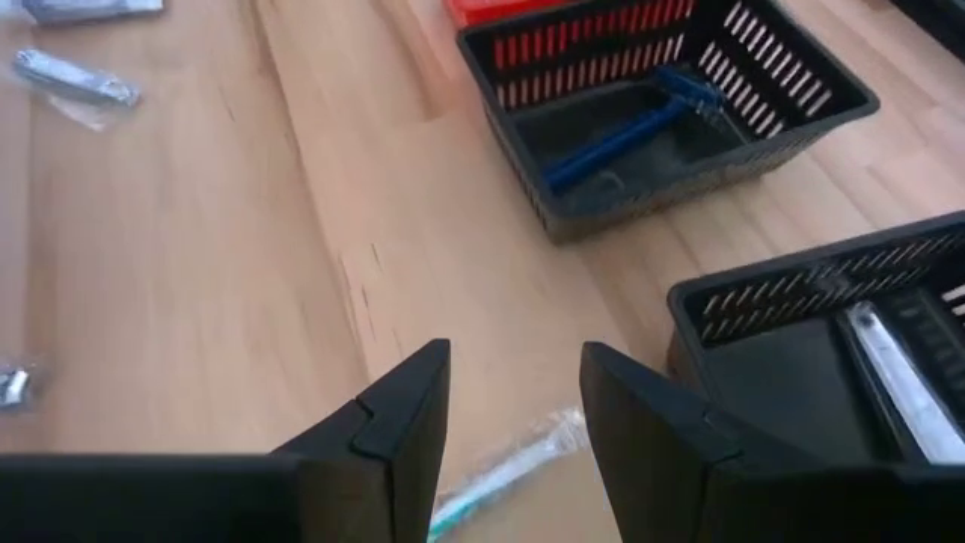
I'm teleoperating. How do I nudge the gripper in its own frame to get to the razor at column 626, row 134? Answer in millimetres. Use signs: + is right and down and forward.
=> [+66, -35, +169]
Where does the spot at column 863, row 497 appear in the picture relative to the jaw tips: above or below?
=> below
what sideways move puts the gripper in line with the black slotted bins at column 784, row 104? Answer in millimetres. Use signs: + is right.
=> +140
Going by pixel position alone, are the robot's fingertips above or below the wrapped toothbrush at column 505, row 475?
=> above
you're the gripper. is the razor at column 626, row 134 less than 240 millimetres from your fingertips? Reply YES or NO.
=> YES
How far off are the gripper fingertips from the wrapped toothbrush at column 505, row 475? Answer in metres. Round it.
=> 0.10
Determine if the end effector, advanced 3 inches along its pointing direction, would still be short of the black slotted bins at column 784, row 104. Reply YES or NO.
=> YES
